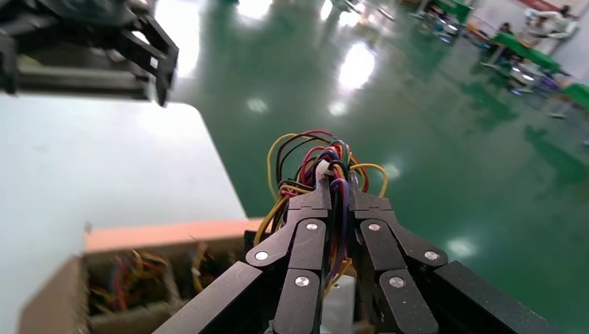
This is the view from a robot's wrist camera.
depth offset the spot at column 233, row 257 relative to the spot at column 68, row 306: 13.3 cm.
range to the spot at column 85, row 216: 73.6 cm.
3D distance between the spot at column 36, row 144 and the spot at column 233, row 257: 64.0 cm.
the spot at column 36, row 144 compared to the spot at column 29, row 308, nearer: The spot at column 29, row 308.
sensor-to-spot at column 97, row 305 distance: 41.4 cm.
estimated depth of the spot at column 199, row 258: 46.6 cm.
